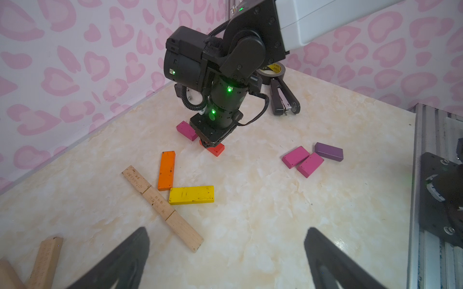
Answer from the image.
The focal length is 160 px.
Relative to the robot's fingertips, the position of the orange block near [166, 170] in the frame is higher.
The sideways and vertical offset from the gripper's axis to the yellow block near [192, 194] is 7.0 cm to the left and 14.9 cm down.
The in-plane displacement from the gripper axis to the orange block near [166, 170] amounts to 13.5 cm to the left and 12.6 cm down.
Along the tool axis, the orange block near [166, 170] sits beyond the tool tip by 23.7 cm.
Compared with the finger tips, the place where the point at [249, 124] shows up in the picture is higher.
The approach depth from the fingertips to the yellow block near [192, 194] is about 18.9 cm.
